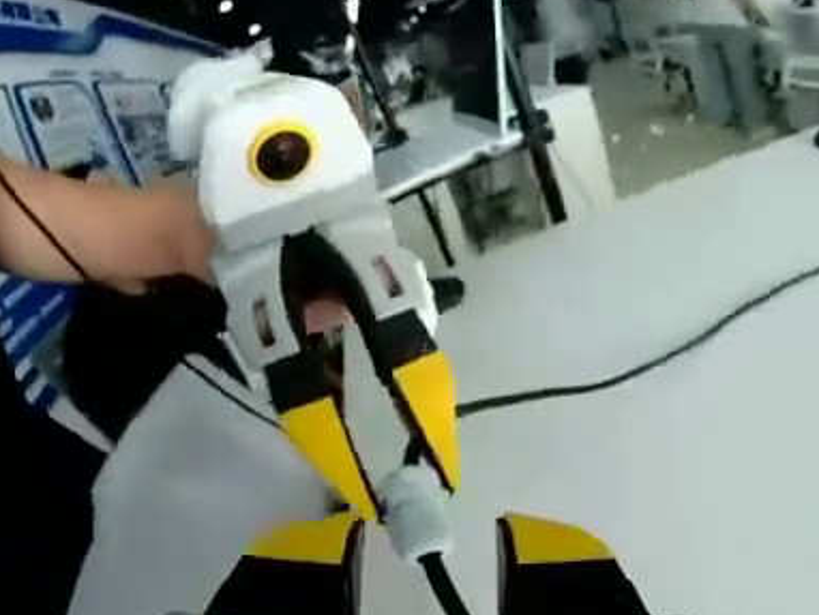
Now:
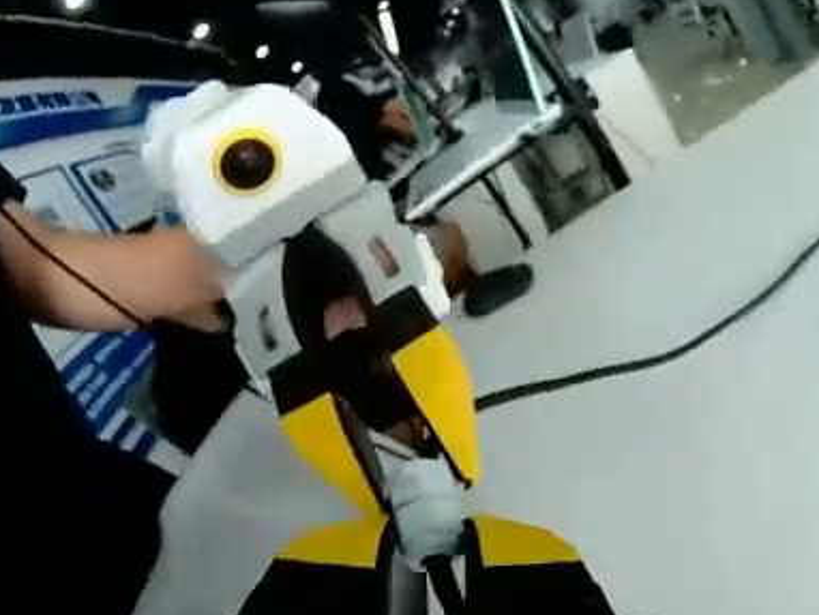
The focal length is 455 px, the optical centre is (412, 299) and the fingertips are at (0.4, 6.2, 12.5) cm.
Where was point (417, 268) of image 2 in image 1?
[417, 293]
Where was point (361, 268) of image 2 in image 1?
[364, 282]
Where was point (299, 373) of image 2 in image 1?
[295, 373]
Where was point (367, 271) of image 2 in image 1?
[370, 286]
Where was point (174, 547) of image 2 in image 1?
[108, 527]
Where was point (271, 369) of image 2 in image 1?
[267, 365]
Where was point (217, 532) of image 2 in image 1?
[152, 516]
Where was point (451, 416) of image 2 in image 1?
[441, 431]
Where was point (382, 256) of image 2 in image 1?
[385, 274]
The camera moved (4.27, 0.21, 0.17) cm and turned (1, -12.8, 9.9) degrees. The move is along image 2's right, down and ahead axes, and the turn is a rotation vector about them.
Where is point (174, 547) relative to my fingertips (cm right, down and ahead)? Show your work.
Match in image 1: (108, 527)
Lens distortion: too large to triangulate
Depth by eye ≈ 25.0 cm
Right of the camera ≈ -16.5 cm
Down from the camera ≈ 17.2 cm
From the fingertips = (right, down, depth) − fingertips = (-16.5, 17.2, 25.0) − (0.4, 6.2, 12.5) = (-16.9, 11.0, 12.5) cm
Between the fingers? no
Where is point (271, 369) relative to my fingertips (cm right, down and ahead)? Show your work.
Match in image 1: (267, 365)
Lens distortion: small
Without the rotation = (267, 365) rotated by (-1, 12.8, -9.9) degrees = (386, 385)
Shift in x = 386 − 271 = 115 px
Pixels from centre = 386 − 412 = -26 px
Depth = (focal length × move right − pixels from centre × move ahead) ÷ shift = (455 × 4.27 − (-26) × 0.17) ÷ 115 = (1942.85 − (-4.42)) ÷ 115 = 1947.27 ÷ 115 = 16.9 cm
Right of the camera ≈ -5.5 cm
Down from the camera ≈ 2.7 cm
From the fingertips = (right, down, depth) − fingertips = (-5.5, 2.7, 16.9) − (0.4, 6.2, 12.5) = (-5.9, -3.5, 4.4) cm
Between the fingers? no
